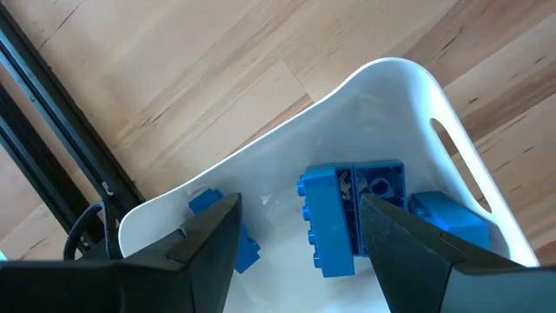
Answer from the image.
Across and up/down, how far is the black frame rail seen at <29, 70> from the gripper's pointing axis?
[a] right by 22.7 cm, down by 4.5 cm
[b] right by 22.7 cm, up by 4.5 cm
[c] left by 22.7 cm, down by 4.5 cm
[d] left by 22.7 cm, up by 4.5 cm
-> d
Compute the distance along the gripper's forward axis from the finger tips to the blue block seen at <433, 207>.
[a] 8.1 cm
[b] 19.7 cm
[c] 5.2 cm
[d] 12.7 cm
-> c
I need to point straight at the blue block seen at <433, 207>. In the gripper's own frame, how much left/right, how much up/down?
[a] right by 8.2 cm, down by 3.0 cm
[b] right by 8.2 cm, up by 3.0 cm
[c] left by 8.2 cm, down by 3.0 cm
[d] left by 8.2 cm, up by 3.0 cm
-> a
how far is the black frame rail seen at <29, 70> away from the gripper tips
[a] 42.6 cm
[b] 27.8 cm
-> b
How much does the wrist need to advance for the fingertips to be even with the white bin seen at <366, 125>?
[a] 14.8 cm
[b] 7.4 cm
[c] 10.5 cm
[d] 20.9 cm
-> c
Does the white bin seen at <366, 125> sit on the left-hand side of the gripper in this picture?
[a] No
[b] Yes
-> a
